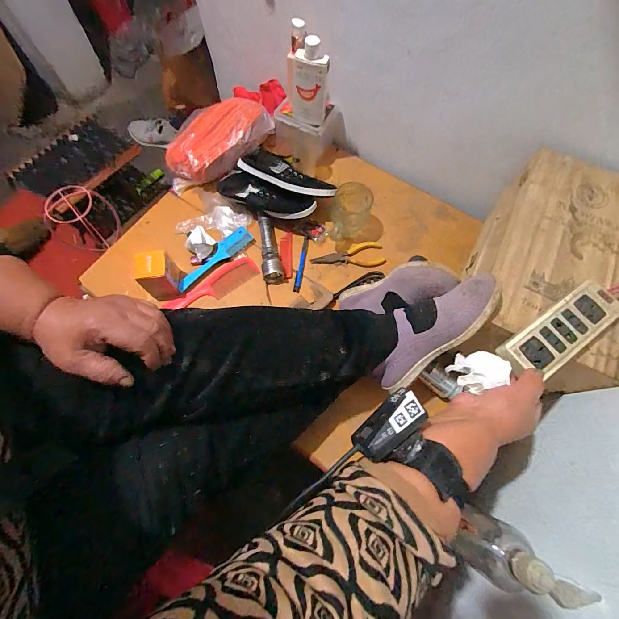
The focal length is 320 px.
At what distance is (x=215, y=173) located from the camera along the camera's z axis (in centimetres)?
70.2

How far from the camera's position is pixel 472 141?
0.643 meters

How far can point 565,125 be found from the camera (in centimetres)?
54.1

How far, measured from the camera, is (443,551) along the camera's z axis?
234 millimetres

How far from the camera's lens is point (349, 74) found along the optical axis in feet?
2.060

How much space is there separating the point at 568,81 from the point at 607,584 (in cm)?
66.1

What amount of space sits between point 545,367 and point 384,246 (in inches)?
15.91

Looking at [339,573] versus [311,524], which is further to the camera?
[311,524]

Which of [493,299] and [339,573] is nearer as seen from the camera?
[339,573]

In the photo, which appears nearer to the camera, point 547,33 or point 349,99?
point 547,33

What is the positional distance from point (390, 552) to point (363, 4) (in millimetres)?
749

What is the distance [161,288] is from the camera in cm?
61.5

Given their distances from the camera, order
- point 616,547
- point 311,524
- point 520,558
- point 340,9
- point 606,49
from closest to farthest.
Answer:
point 311,524, point 616,547, point 520,558, point 606,49, point 340,9

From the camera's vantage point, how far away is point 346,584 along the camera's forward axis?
20.7 cm

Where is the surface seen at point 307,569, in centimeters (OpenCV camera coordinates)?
(-0.1, 17.3, 21.1)

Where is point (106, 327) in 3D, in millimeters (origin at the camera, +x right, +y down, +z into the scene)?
(-193, 17, 301)

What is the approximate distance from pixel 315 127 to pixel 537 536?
785 millimetres

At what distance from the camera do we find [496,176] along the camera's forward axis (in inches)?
26.26

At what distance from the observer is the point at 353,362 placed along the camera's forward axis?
444 millimetres

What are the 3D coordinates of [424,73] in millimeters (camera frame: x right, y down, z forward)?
(208, -428, 575)

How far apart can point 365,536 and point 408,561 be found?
3.4cm

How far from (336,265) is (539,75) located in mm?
448

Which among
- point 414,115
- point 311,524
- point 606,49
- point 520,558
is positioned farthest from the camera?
point 414,115
